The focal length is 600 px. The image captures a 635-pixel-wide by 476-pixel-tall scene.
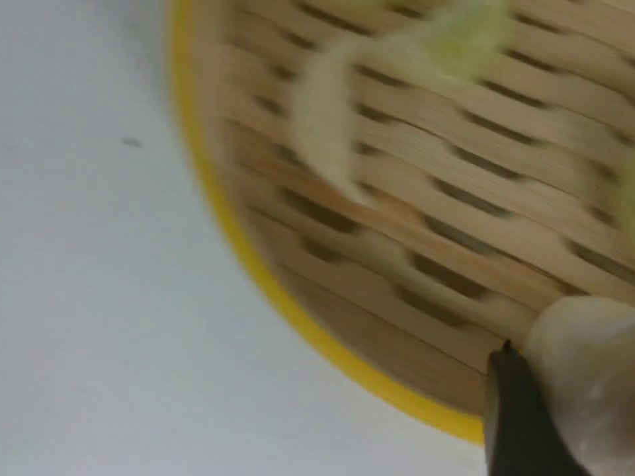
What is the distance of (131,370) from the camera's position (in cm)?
25.7

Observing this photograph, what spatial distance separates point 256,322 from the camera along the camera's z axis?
0.250 m

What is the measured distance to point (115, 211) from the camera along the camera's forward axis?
0.887 feet

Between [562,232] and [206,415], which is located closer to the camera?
[562,232]

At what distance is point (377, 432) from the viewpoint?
233 mm

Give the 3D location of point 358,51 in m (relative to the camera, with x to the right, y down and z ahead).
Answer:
(0.015, -0.070, 0.228)

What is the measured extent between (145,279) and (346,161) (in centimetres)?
10.3

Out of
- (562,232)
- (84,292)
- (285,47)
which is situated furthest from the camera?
(84,292)

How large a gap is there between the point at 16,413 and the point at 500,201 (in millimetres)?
218

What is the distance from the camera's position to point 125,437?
0.253 m

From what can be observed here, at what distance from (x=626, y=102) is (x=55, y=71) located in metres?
0.243

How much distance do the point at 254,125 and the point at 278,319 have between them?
0.258 ft

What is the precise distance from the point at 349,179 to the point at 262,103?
0.047 metres

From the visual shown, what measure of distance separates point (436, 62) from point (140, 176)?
0.446ft

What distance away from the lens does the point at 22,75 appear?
290 mm

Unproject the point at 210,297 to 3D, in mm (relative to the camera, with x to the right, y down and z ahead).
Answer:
(-45, 25, 255)

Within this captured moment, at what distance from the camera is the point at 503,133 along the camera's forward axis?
212 millimetres

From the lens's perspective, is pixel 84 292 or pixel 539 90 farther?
pixel 84 292

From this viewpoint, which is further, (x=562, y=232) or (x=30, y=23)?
(x=30, y=23)

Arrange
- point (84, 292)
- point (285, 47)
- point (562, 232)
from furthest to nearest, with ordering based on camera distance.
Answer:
point (84, 292)
point (285, 47)
point (562, 232)

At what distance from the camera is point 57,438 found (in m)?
0.259

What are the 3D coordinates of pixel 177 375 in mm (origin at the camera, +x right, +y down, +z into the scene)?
(-58, 57, 253)

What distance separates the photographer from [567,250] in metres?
0.200
